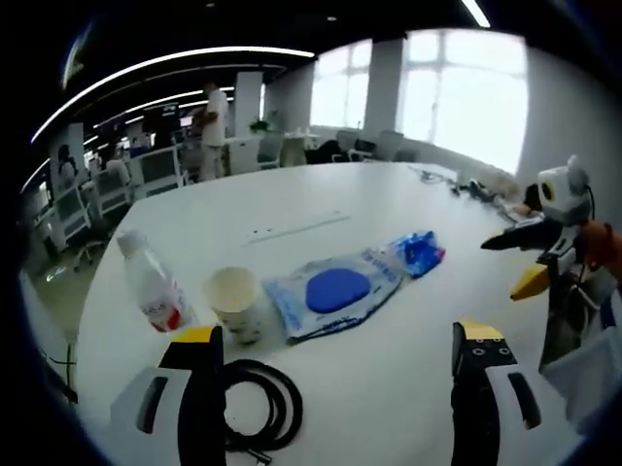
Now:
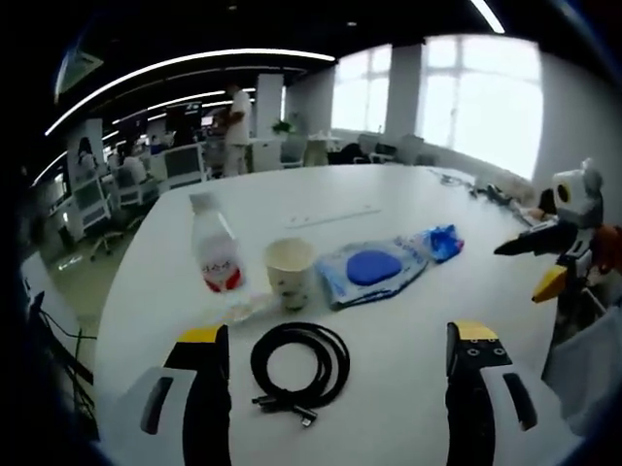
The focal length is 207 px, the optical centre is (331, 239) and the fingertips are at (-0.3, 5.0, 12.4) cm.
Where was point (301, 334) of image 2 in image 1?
[255, 373]
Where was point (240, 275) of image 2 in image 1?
[180, 314]
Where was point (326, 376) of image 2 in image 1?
[279, 420]
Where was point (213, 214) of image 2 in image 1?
[142, 254]
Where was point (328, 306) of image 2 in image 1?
[283, 340]
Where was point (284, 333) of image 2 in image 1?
[235, 372]
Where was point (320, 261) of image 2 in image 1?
[274, 285]
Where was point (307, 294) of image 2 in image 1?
[258, 329]
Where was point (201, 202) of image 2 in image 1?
[128, 243]
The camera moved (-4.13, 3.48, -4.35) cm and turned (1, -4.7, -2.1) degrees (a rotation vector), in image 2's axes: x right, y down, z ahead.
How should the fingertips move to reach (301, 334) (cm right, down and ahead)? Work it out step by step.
Match in image 1: (255, 373)
Lens distortion: too large to triangulate
Estimated depth ≈ 23.1 cm
Right of the camera ≈ -3.7 cm
Down from the camera ≈ 11.6 cm
From the fingertips = (right, down, depth) - fingertips = (-3.7, 11.6, 23.1) - (-0.3, 5.0, 12.4) = (-3.4, 6.6, 10.7) cm
Is that point where the fingertips would close? no
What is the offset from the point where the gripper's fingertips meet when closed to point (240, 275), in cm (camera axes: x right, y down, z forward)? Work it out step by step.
Match in image 1: (180, 314)
Lens distortion: too large to triangulate
Estimated depth ≈ 21.4 cm
Right of the camera ≈ -10.3 cm
Down from the camera ≈ 4.0 cm
From the fingertips = (right, down, depth) - fingertips = (-10.3, 4.0, 21.4) - (-0.3, 5.0, 12.4) = (-10.0, -1.0, 9.0) cm
Is that point where the fingertips would close? no
